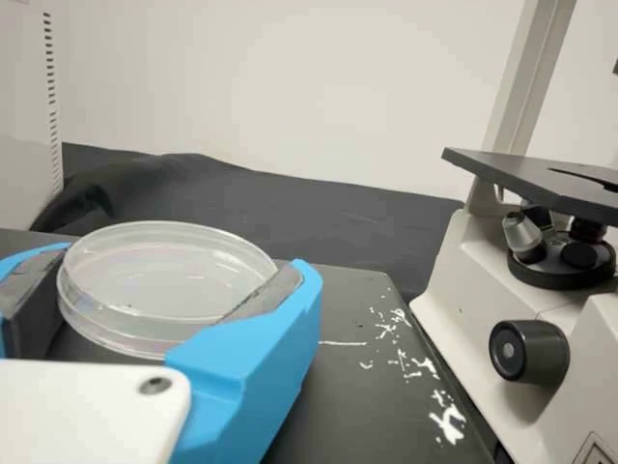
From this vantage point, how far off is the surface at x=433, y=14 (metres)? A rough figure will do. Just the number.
0.85
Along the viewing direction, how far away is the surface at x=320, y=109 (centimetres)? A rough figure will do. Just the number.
94
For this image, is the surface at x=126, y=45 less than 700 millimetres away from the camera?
no
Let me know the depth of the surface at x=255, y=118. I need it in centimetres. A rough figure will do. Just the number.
95
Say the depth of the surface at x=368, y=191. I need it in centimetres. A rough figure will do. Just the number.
72
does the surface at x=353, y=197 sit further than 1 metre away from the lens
no
